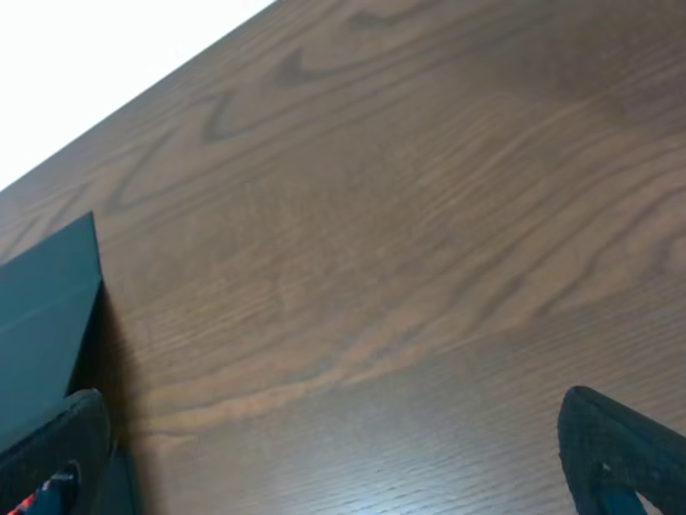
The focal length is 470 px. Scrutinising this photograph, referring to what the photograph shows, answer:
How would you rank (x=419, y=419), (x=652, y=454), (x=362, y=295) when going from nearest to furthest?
(x=652, y=454), (x=419, y=419), (x=362, y=295)

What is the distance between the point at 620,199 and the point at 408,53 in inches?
7.51

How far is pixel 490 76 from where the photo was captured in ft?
1.11

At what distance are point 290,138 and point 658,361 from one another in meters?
0.31

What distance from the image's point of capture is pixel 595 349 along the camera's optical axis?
0.939 ft

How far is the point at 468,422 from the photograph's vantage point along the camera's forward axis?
1.006 feet

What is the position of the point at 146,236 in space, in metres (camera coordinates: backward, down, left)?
(-0.445, -0.020, 0.192)

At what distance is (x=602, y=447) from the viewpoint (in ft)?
0.27

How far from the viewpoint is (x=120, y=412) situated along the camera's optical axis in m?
0.42

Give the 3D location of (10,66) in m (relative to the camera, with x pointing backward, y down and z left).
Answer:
(-0.437, -0.187, 0.325)

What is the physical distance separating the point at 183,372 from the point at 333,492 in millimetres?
164

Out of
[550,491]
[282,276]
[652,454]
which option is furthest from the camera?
[282,276]

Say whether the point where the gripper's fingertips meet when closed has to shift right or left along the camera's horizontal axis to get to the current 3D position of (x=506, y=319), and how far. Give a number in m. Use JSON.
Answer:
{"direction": "right", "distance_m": 0.111}

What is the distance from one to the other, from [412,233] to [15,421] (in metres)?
0.36

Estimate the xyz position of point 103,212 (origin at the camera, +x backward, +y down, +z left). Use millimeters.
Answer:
(-474, -47, 250)

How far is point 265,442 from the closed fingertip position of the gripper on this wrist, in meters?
0.29

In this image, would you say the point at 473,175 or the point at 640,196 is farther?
the point at 473,175

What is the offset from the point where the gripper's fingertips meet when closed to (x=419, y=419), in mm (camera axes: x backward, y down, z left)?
(-224, 76, -55)

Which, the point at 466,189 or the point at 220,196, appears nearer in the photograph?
the point at 466,189

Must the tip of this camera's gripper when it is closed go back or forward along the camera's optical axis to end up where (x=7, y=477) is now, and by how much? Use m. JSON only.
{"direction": "back", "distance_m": 0.031}

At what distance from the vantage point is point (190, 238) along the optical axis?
42.3cm

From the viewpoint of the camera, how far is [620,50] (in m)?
0.31

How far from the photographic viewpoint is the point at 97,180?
1.590ft

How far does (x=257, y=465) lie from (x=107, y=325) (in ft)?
0.68

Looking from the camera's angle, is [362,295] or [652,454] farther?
[362,295]

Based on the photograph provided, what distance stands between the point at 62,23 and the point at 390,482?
48.0cm

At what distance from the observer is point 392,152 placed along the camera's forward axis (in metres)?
0.36
